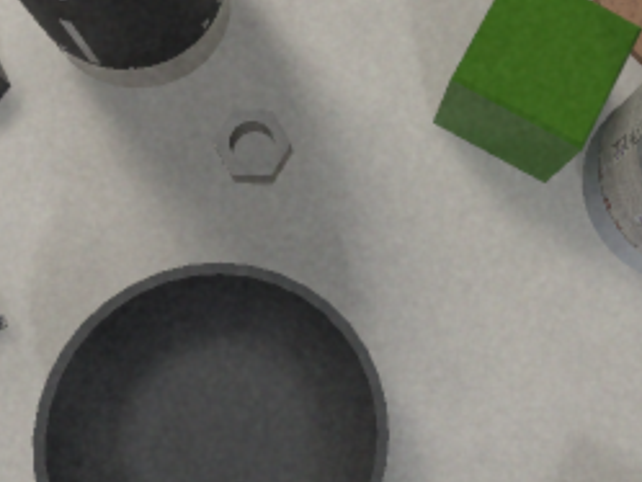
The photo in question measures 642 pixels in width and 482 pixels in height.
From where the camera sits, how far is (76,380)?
0.214 meters

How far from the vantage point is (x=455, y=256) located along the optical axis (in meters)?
0.235

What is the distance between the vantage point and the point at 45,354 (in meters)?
0.232

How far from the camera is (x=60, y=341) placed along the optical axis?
23.2cm

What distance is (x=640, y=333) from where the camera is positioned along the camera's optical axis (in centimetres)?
23.1

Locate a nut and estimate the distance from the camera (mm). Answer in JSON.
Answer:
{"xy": [248, 125], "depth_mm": 235}

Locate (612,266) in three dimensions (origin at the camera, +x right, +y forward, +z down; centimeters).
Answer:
(8.8, 23.4, 0.8)

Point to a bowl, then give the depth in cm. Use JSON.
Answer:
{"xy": [202, 421], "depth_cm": 22.4}

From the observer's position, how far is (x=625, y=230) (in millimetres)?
217

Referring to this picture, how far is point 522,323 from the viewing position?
23.2 cm

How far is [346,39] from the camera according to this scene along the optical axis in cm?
24.7

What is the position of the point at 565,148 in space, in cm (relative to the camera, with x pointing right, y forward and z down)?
(6.5, 20.6, -2.4)

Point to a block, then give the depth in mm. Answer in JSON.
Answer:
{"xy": [537, 73], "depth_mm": 204}
